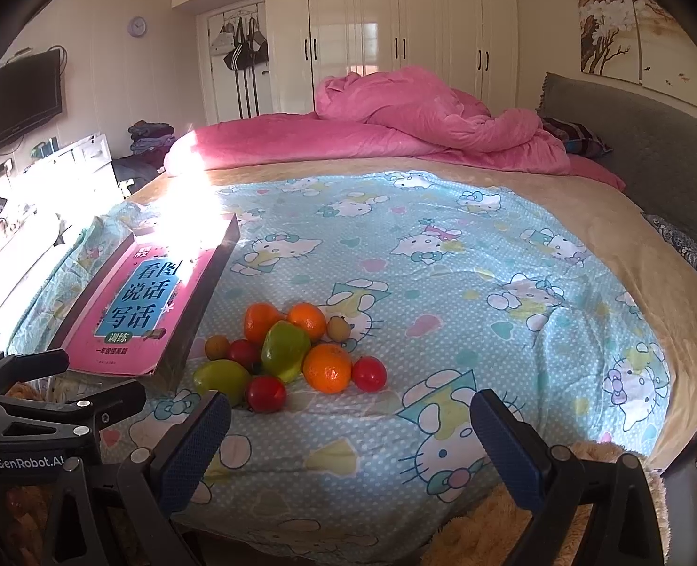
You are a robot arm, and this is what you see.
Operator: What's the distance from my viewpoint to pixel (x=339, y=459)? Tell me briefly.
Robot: The depth is 174 mm.
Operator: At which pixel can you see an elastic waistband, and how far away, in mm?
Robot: I'd need a view that shows the elastic waistband, and this one doesn't.
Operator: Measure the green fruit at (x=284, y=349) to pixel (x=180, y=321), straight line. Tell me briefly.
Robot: Close to 113 mm.
